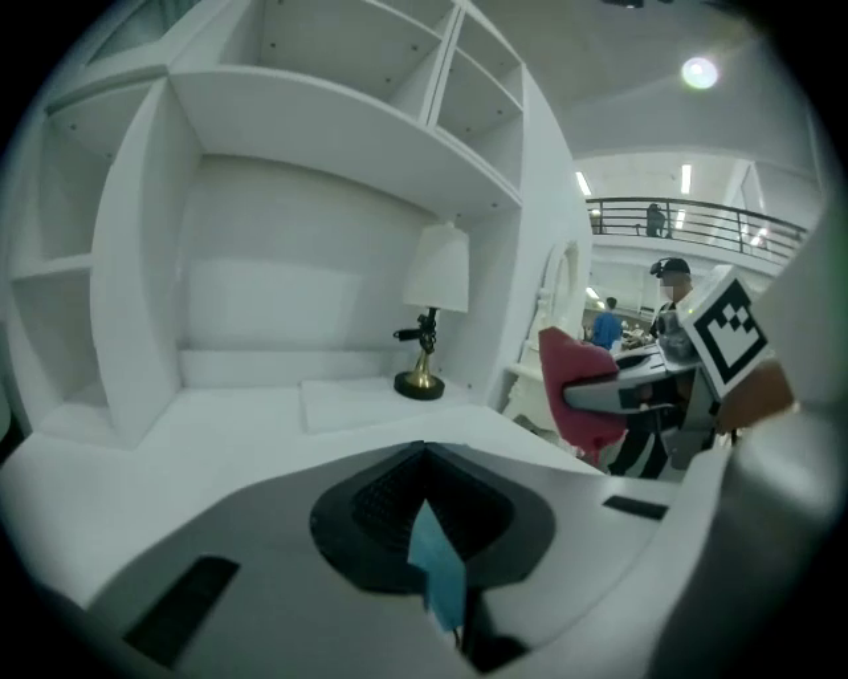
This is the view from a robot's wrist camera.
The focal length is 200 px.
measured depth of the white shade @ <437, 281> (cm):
39
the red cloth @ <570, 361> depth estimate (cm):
16
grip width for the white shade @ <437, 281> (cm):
12
